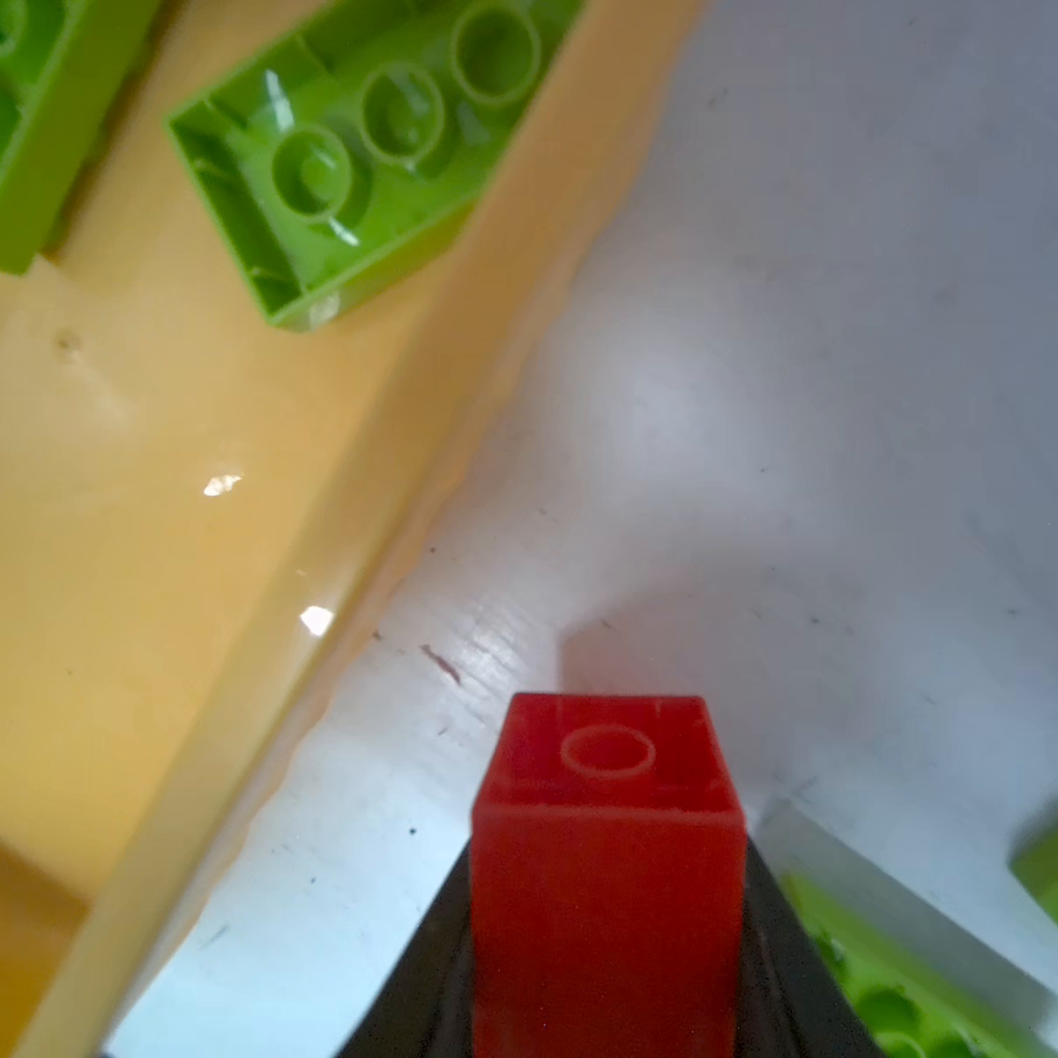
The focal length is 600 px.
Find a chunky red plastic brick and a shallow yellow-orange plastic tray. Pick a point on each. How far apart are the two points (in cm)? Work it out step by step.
Chunky red plastic brick: at (605, 809), depth: about 7.1 cm
Shallow yellow-orange plastic tray: at (105, 494), depth: about 11.0 cm
Offset in the image plane: about 10.0 cm
Depth offset = 11.0 - 7.1 = 3.9 cm
Distance = sqrt(offset in the image plane^2 + depth offset^2) = sqrt(10.0^2 + 3.9^2) = 10.7 cm
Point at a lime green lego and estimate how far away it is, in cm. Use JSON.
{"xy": [340, 148], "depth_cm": 8.8}
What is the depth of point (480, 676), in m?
0.11
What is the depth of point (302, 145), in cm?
9.0
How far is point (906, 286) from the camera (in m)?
0.10
